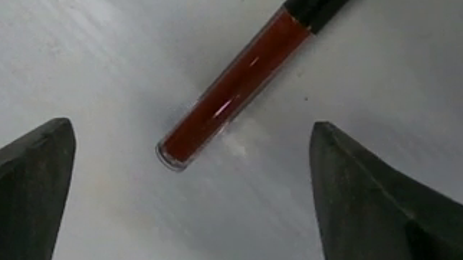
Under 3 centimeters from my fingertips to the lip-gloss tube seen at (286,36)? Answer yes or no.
No.
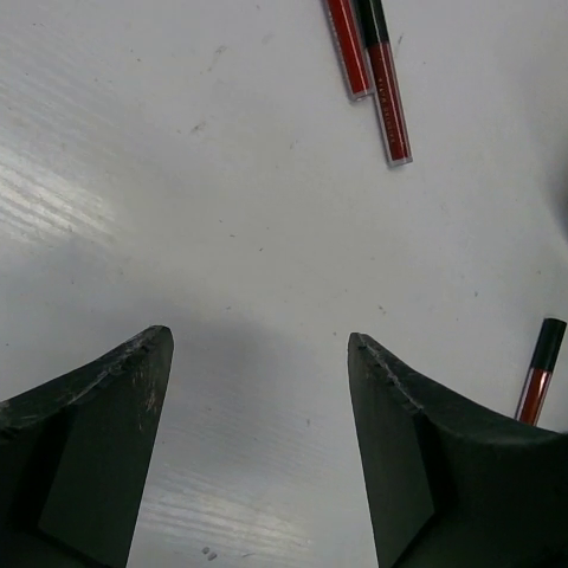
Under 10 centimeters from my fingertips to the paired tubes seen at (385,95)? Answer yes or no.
No.
